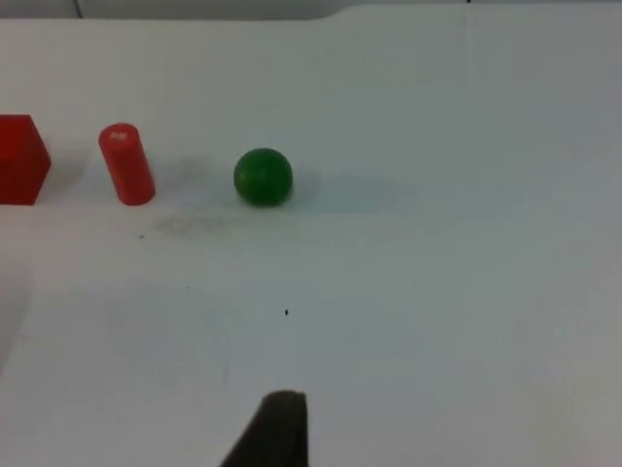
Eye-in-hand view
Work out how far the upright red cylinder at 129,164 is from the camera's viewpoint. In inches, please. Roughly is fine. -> The distance between the lens and the upright red cylinder at 129,164 is 22in.
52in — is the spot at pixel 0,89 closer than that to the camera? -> Yes.
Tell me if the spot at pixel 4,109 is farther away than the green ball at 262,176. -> Yes.
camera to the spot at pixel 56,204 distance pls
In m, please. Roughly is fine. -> The spot at pixel 56,204 sits 0.58m from the camera.
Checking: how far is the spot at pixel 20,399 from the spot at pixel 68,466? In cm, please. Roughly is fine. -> The straight-line distance between the spot at pixel 20,399 and the spot at pixel 68,466 is 6cm.
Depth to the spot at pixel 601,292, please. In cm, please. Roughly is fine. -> The spot at pixel 601,292 has a depth from the camera of 50cm.
